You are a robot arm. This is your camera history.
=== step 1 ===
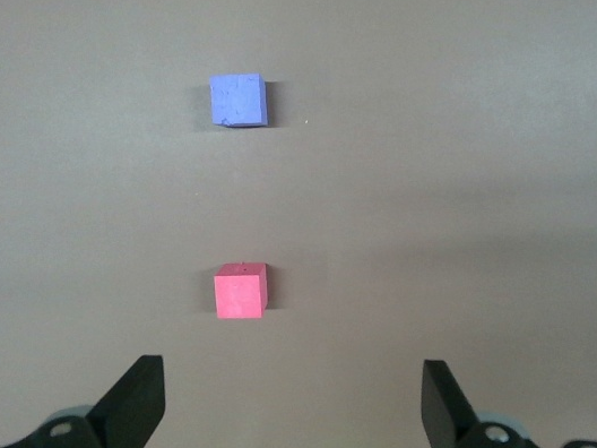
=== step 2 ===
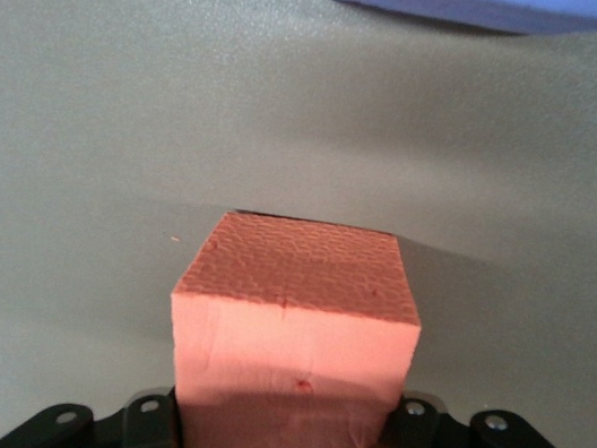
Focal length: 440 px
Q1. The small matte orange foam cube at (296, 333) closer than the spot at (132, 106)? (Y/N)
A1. Y

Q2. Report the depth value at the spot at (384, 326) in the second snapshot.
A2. 104 millimetres

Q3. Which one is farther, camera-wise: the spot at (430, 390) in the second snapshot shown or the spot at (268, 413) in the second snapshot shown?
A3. the spot at (430, 390) in the second snapshot shown

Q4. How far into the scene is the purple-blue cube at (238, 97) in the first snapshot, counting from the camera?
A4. 536 millimetres

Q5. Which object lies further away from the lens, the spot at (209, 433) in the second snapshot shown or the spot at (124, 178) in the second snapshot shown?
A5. the spot at (124, 178) in the second snapshot shown

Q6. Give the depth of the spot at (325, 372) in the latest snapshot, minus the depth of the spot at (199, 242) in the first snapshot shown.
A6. -524 millimetres

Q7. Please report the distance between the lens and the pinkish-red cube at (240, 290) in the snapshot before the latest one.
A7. 581 millimetres

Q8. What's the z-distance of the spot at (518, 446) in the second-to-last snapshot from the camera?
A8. 99 millimetres

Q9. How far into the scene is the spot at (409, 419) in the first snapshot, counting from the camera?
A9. 664 millimetres

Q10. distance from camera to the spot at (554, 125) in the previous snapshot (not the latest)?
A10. 576 millimetres

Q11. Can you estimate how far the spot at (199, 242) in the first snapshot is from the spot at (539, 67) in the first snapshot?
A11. 525 millimetres

